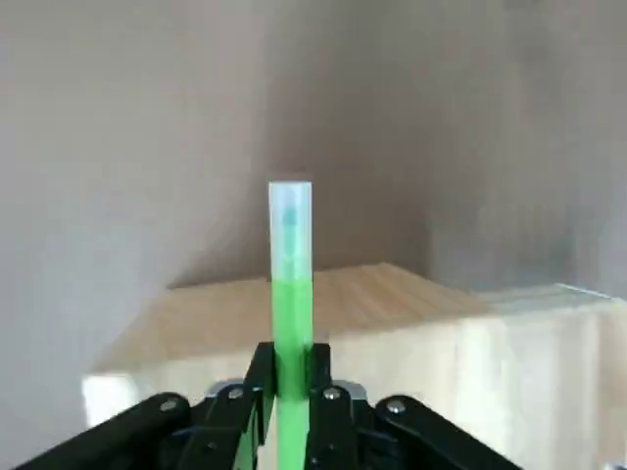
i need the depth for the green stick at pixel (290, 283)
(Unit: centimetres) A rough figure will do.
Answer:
14 centimetres.
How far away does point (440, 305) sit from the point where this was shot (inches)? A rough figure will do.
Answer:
11 inches.
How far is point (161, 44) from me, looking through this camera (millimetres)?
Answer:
384 millimetres.
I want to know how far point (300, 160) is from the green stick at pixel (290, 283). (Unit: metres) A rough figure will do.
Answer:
0.30 metres.
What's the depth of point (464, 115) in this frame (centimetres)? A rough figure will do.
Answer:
45 centimetres.
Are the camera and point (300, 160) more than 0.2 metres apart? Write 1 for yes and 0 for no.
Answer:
1
